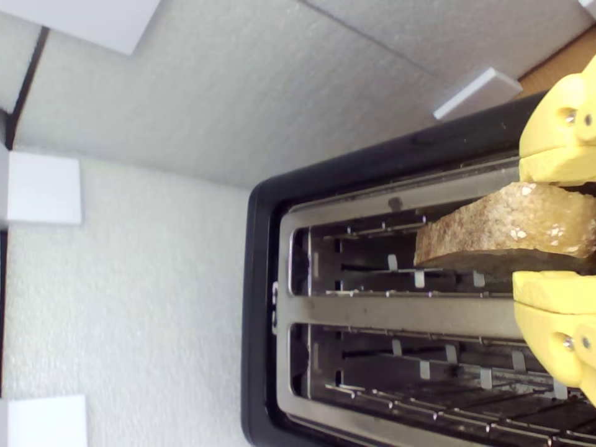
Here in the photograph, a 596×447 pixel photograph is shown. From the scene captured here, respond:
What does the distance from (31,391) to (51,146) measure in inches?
8.49

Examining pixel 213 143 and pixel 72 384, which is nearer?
pixel 72 384

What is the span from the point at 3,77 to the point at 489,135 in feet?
1.12

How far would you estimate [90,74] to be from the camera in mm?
360

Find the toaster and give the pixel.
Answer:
(384, 313)

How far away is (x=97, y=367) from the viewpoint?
0.36 meters

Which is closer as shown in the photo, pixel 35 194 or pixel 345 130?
pixel 35 194

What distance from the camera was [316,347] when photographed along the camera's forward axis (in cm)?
36.8

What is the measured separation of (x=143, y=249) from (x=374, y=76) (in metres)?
0.27

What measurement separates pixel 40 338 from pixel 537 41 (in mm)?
503

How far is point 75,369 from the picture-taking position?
351 mm

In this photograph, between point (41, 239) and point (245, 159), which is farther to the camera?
point (245, 159)

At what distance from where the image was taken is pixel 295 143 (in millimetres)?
496

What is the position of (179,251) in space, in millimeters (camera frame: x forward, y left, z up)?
(457, 119, -28)

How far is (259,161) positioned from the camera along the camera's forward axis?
1.667 ft

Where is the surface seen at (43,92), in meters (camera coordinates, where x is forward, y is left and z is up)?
(0.363, 0.203, 0.105)

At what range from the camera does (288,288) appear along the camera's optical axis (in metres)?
0.36

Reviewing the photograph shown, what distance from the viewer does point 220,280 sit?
0.48 m

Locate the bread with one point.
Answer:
(508, 233)
